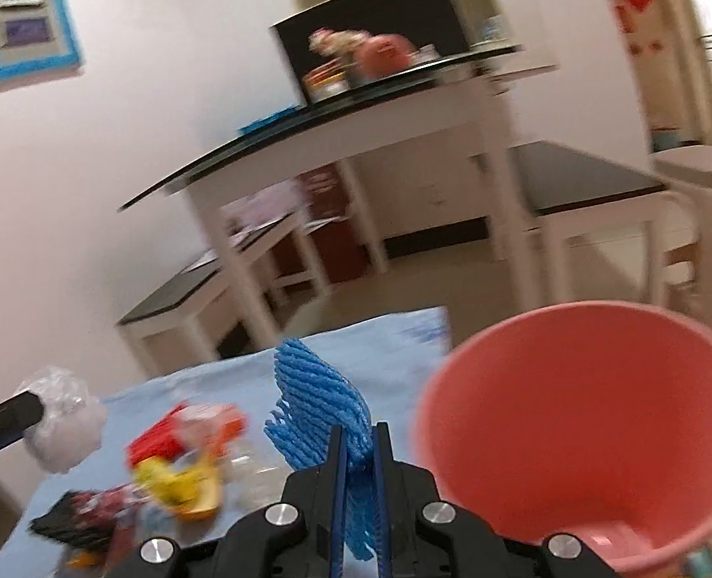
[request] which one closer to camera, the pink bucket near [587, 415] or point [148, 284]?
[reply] pink bucket near [587, 415]
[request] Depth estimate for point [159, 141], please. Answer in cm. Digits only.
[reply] 145.1
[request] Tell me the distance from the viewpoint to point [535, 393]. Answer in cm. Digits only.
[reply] 29.4
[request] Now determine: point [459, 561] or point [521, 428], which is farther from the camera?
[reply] point [521, 428]
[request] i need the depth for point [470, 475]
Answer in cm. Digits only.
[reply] 26.2
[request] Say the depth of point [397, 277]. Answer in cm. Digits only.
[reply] 181.6
